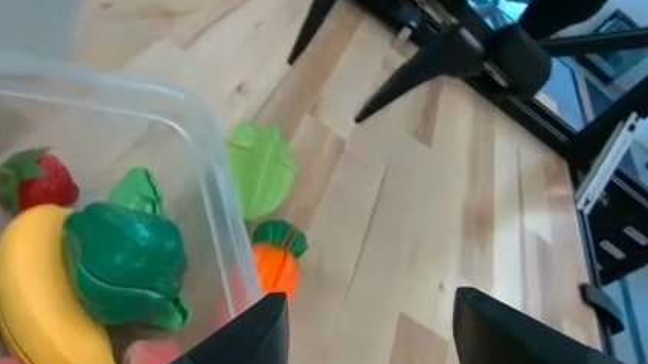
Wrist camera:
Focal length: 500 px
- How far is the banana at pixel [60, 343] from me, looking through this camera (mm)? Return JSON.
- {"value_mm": 197}
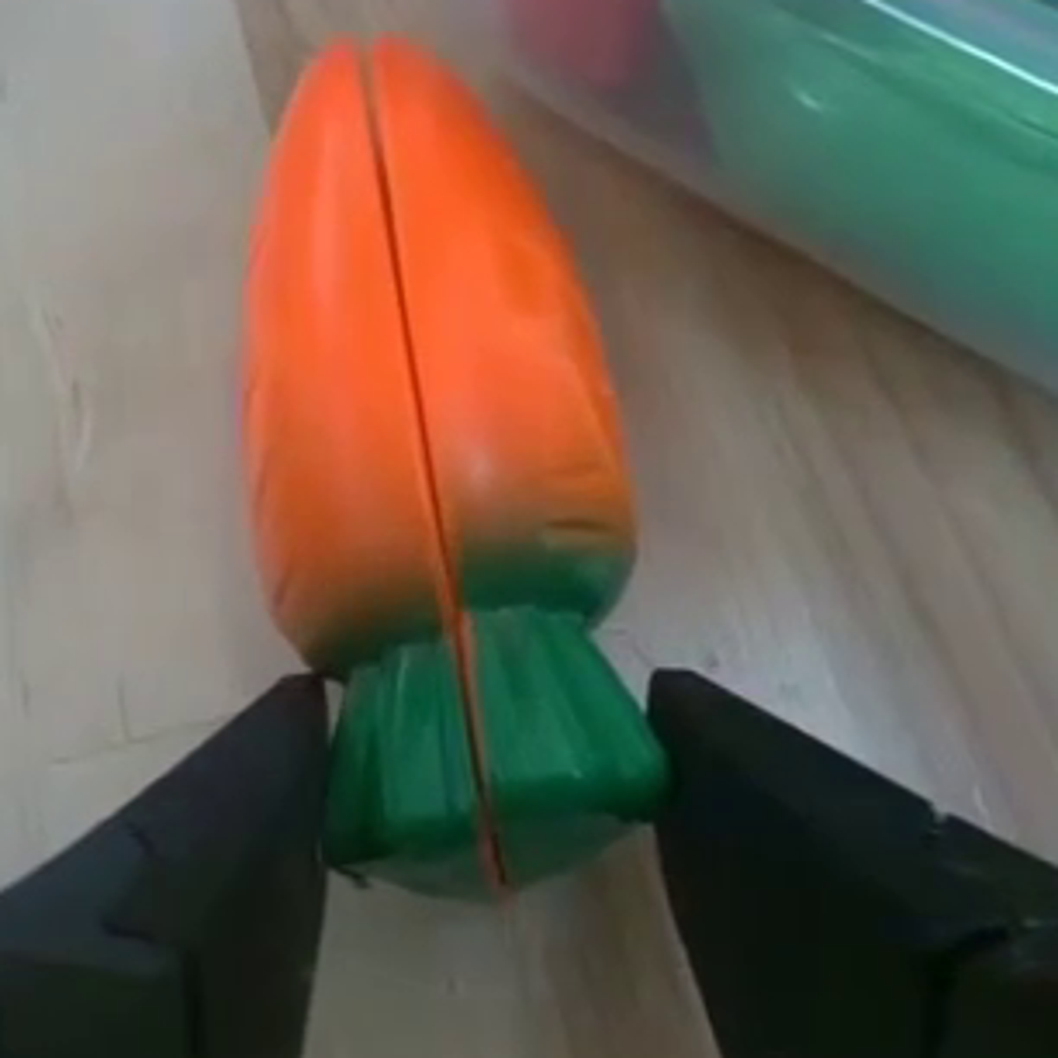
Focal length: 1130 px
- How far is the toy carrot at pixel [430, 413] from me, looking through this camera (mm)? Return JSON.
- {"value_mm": 97}
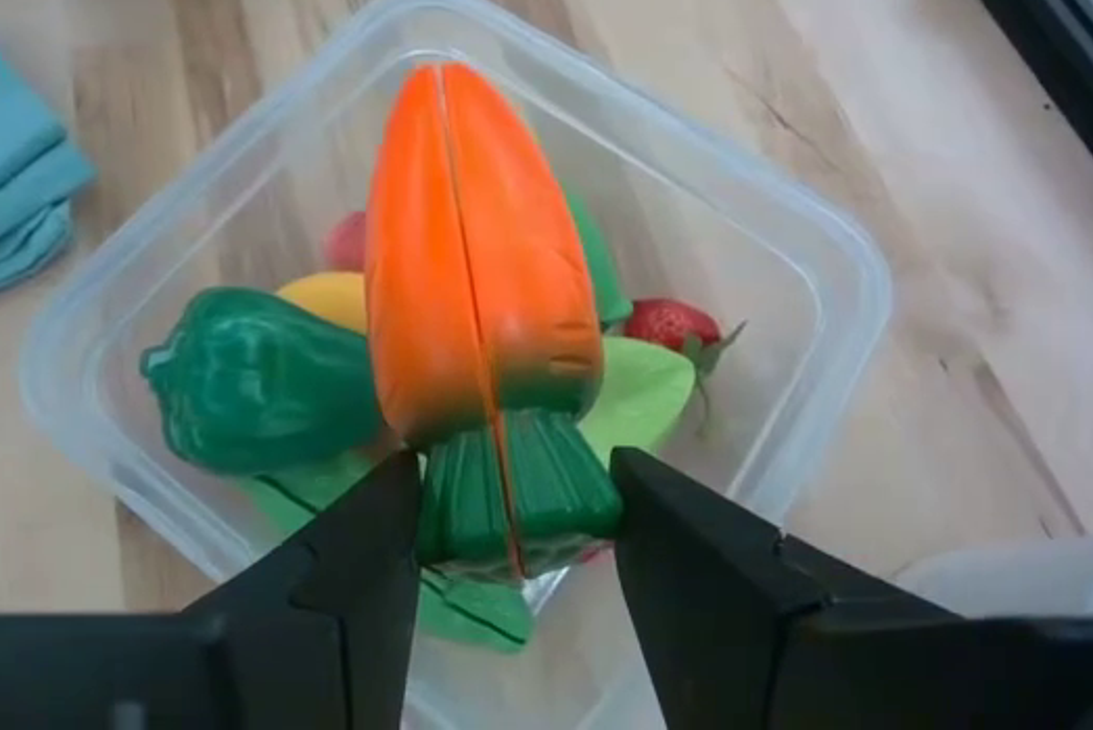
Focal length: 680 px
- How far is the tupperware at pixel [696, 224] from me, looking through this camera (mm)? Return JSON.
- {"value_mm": 264}
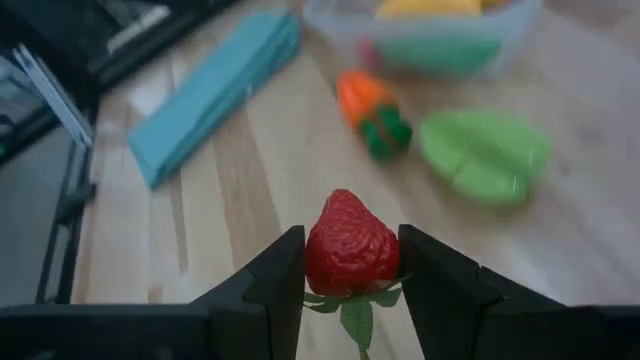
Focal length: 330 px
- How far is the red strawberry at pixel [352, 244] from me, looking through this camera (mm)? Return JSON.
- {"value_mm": 94}
